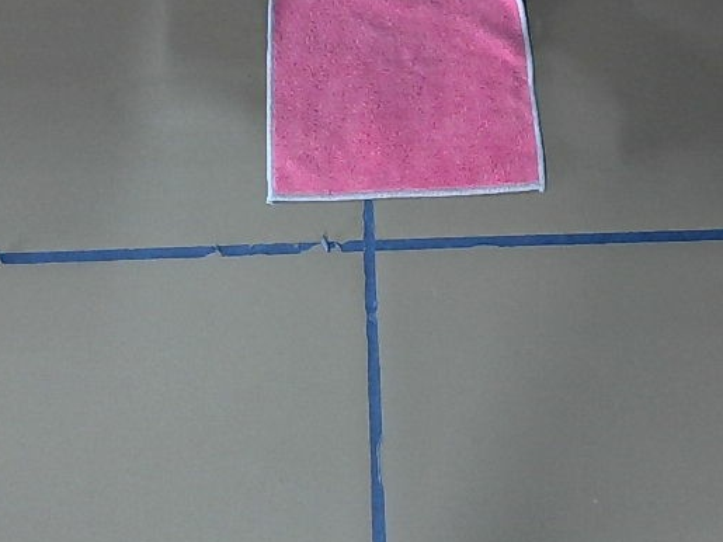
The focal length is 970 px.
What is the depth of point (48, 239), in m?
0.82
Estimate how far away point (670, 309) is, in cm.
82.1
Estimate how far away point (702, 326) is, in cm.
81.6
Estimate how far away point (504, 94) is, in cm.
89.7
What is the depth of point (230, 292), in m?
0.81
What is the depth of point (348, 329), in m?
0.81
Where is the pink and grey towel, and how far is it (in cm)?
(383, 80), 89.6 cm
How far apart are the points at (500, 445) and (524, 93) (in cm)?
31.3
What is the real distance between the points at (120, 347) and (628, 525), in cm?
42.8
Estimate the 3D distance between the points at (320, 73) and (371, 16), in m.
0.08
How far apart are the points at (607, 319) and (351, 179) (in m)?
0.25
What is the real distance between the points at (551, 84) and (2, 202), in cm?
49.9
